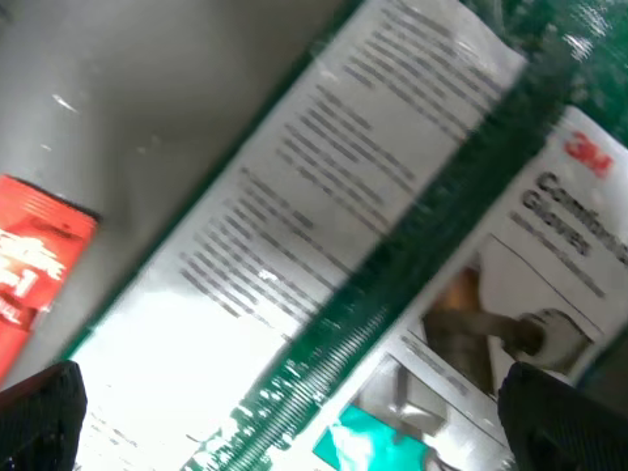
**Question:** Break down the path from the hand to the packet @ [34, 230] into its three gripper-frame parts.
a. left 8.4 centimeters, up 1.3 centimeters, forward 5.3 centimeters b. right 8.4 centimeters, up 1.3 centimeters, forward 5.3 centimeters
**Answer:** a

